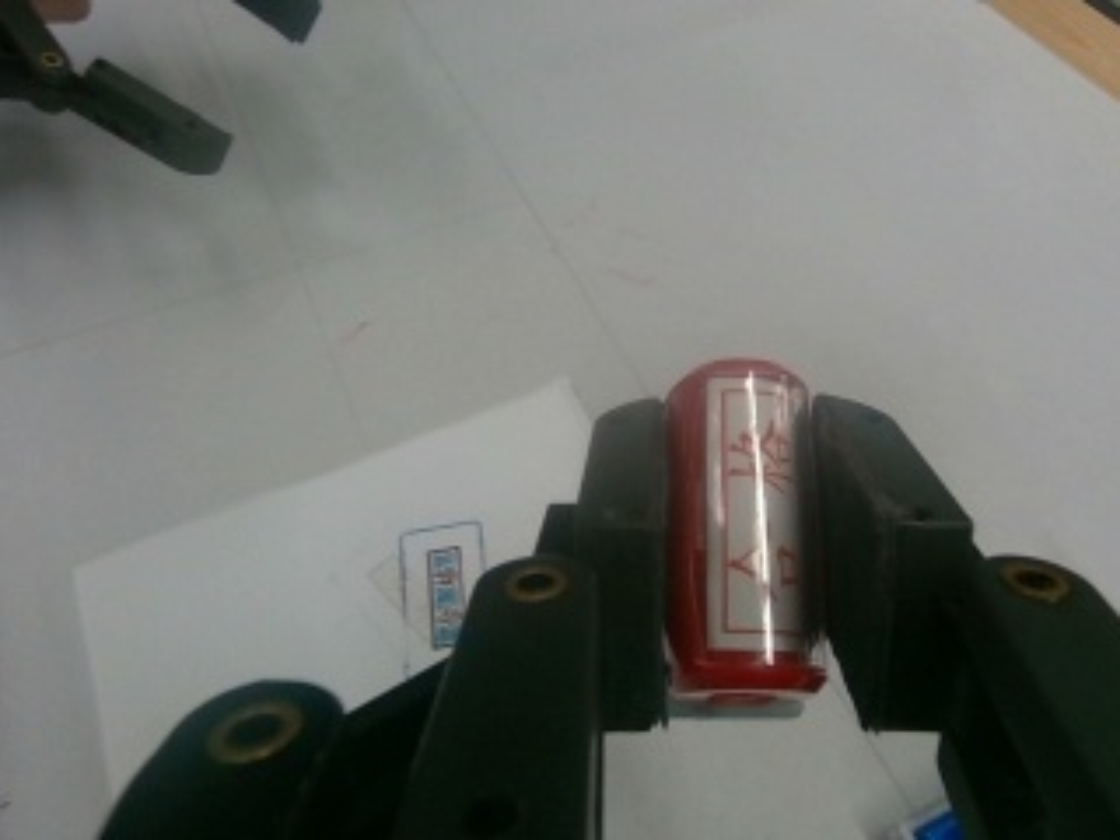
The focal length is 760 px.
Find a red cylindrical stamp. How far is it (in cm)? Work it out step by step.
Position in the image: (740, 621)
Opposite edges: (728, 361), (750, 703)
Size in pixels = √((750 − 728)² + (703 − 361)²) = 343 px
True size ≈ 4.0 cm
Distance = focal length × true size / size in pixels = 760 × 4.0 / 343 = 8.9 cm
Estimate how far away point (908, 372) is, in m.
0.28
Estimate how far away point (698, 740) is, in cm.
20.1
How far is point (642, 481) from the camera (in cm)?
8.3
